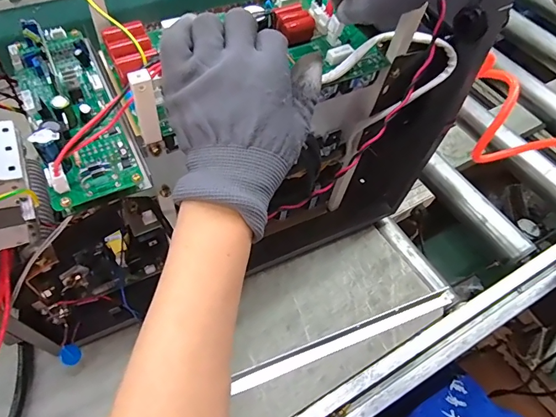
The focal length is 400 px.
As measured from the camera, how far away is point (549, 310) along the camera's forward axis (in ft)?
2.465

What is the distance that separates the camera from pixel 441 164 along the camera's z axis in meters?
0.643

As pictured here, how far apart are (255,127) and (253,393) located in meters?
0.301

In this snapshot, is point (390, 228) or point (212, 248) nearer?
point (212, 248)

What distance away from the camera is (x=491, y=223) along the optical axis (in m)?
0.599

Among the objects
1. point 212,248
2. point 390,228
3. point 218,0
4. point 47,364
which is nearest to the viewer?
point 212,248

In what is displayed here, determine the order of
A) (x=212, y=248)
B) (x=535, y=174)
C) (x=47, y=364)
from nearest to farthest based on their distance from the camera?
(x=212, y=248) → (x=47, y=364) → (x=535, y=174)

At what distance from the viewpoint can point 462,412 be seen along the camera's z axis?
1.668 feet

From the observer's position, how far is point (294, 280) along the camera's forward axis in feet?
1.632

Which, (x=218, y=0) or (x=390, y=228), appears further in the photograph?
(x=218, y=0)

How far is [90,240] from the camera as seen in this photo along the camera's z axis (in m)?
0.474

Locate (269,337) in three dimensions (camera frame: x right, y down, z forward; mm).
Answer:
(-11, 145, 459)

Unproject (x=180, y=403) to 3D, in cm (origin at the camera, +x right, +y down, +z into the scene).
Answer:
(-5.2, 10.4, 21.3)

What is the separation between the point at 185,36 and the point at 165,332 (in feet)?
0.595

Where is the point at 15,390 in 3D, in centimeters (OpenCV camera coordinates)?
(-26.4, 18.4, 38.9)

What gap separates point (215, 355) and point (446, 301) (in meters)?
0.366

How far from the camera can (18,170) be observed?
24.5 centimetres

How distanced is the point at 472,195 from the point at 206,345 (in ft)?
1.708

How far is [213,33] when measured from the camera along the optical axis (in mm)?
252

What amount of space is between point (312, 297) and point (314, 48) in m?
0.280

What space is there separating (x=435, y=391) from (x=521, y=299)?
6.10 inches

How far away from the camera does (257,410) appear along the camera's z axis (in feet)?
1.366

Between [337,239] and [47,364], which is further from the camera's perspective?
[337,239]
